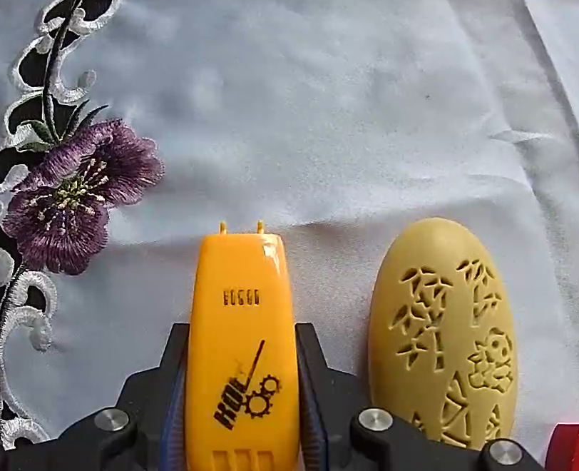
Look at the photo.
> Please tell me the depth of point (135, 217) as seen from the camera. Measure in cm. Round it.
approximately 14 centimeters
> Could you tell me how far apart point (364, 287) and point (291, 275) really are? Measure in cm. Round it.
approximately 2 centimeters
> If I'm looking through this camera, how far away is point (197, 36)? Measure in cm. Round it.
approximately 16 centimeters
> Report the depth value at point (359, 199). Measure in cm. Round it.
approximately 14 centimeters
